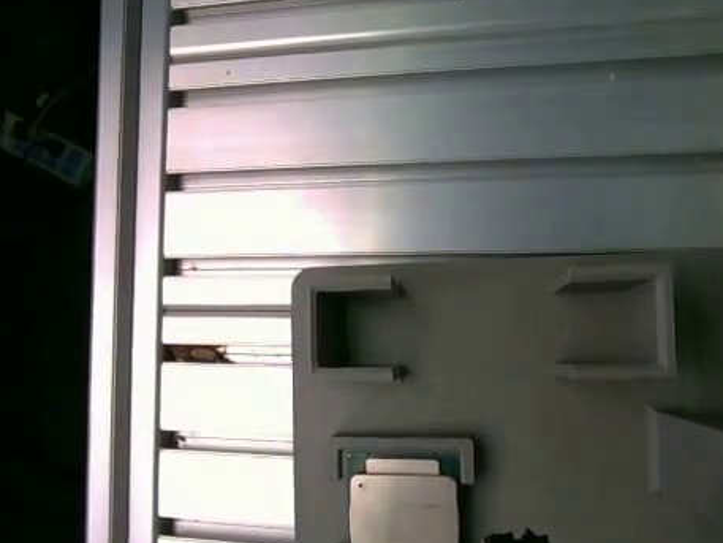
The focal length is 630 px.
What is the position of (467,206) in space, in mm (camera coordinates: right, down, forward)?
(43, -26, 262)

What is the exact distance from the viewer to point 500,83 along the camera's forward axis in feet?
0.871

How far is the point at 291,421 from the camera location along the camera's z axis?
0.262 m

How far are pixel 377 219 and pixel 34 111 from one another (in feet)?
3.627

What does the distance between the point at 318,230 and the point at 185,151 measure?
0.073 m

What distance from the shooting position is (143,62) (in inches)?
11.49

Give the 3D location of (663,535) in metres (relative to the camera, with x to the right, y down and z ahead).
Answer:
(0.111, 0.097, 0.229)

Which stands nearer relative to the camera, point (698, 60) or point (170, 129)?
point (698, 60)

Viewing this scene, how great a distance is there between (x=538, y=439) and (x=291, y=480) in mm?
102

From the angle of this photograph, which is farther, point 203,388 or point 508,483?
point 203,388

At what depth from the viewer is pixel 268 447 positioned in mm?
265

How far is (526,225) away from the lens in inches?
10.10

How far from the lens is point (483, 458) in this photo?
0.242m

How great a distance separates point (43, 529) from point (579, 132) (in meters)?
1.139

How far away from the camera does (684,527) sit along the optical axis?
22.8 centimetres

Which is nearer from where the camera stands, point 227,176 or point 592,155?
point 592,155

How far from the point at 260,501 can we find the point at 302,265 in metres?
0.103

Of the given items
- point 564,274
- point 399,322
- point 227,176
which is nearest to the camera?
point 564,274

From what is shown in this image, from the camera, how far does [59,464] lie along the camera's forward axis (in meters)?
1.049

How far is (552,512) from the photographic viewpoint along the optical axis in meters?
0.236

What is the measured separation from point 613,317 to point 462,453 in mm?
76

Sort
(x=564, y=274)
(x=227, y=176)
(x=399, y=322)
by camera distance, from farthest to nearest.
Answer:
1. (x=227, y=176)
2. (x=399, y=322)
3. (x=564, y=274)

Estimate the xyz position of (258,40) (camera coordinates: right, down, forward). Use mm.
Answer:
(-47, -104, 289)
